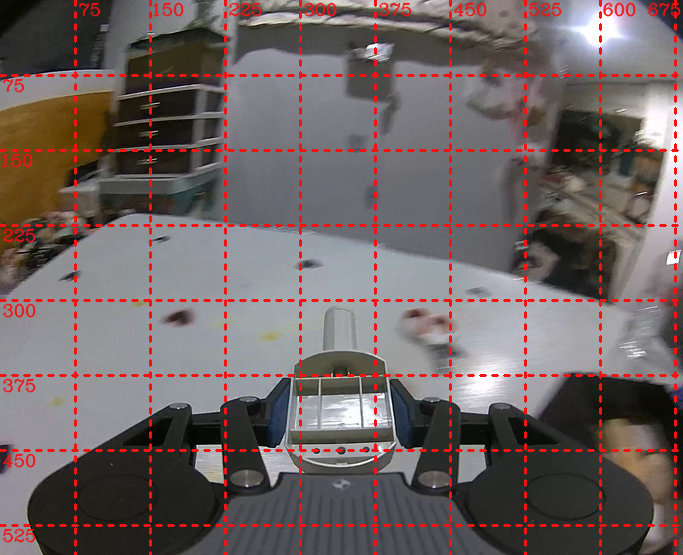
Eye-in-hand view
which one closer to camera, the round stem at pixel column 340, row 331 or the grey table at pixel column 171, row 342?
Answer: the round stem
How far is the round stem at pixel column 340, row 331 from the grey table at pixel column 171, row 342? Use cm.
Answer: 19.6 cm
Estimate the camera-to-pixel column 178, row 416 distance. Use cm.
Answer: 8.4 cm
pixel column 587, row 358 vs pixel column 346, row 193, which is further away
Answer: pixel column 346, row 193
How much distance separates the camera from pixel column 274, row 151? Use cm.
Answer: 96.9 cm
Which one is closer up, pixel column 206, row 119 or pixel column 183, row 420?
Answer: pixel column 183, row 420
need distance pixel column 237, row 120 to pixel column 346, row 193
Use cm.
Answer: 46.9 cm
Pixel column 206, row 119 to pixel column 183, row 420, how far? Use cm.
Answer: 101.3 cm
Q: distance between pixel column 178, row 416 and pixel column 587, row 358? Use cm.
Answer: 49.1 cm
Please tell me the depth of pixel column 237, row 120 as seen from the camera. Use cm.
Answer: 90.9 cm
